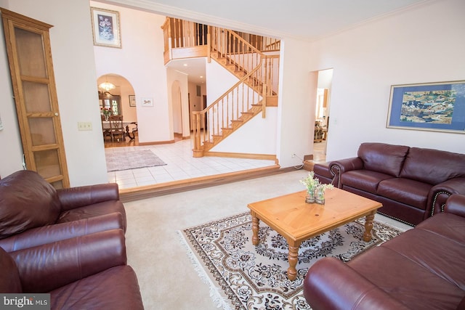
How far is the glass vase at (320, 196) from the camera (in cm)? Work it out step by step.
Edge pixels: (319, 188), (320, 204)
Physical size ~ 16.7 cm
Size in pixels = sqrt((320 - 319)**2 + (204 - 188)**2) = 16 px
Focal length ~ 220 px
Depth = focal length * physical size / size in pixels = 220 * 16.7 / 16 = 229.6 cm
